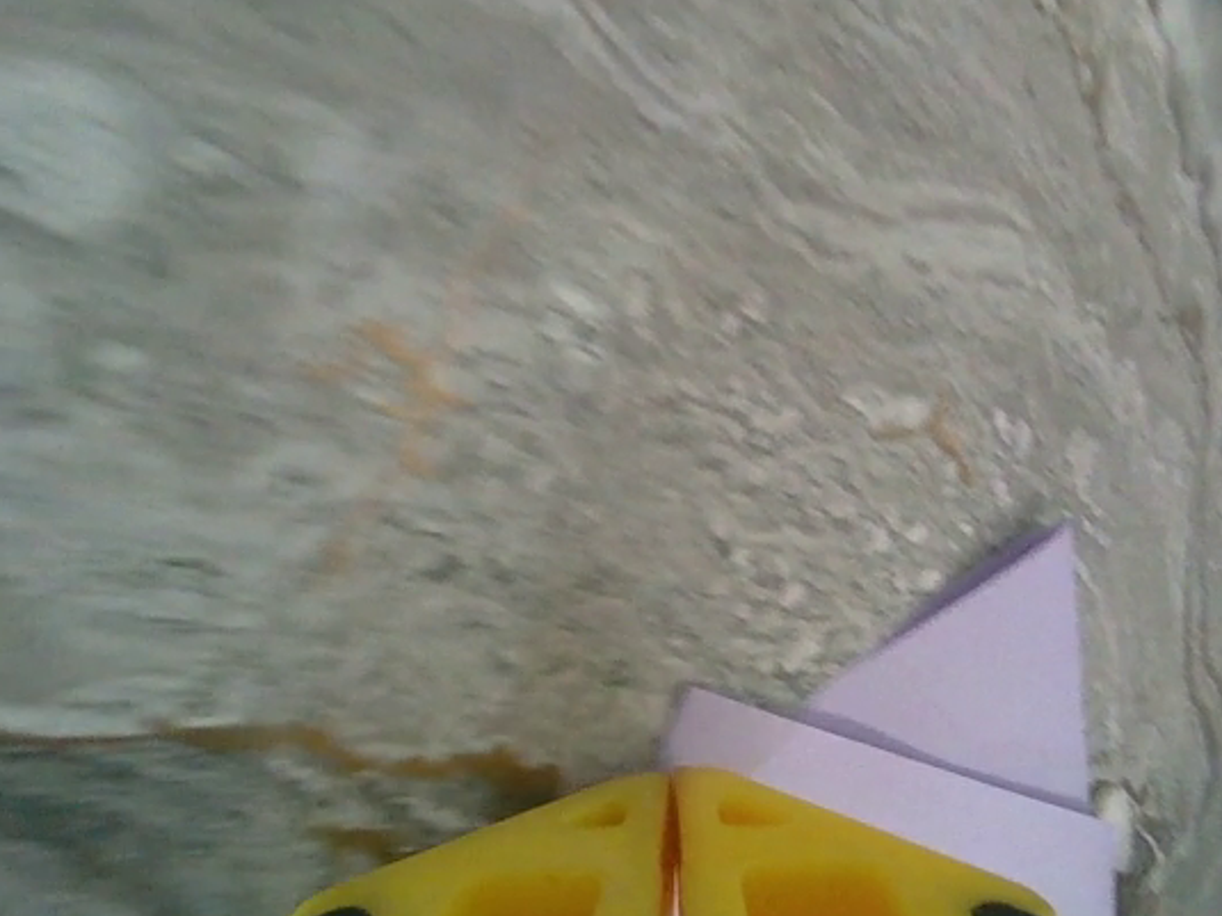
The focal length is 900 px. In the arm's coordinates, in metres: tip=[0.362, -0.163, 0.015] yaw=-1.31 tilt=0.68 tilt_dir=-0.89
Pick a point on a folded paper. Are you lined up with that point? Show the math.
Folded paper: at (985, 688)
Spot straight below the gripper: (657, 812)
Error right in the image ≈ 0.057 m
Error up in the image ≈ -0.001 m
Image right, in the arm's axes = (cos(yaw), sin(yaw)) = (cos(-1.31), sin(-1.31)) = (0.258, -0.966)
Image up, in the arm's axes = (-sin(yaw), cos(yaw)) = (0.966, 0.258)
Move = error right × image right + error up × image up = 0.057 × (0.258, -0.966) + (-0.001) × (0.966, 0.258) = (0.014, -0.055) m
Goal = tip + move = (0.362, -0.163) + (0.014, -0.055) = (0.376, -0.218) m
Length of the move = √(0.014² + (-0.055)²) = 0.057 m
Lined up (within 0.02 m)? 0.057 ≥ 0.02, so no
